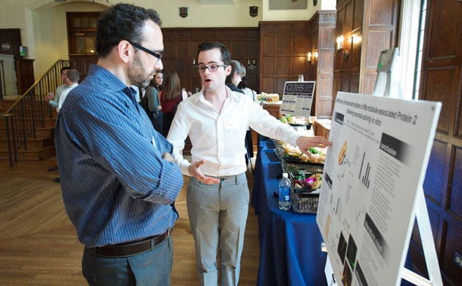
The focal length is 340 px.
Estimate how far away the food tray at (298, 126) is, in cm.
382.4
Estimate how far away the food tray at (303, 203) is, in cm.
175.3
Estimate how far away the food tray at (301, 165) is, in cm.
221.7
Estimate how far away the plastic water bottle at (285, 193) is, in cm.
183.8
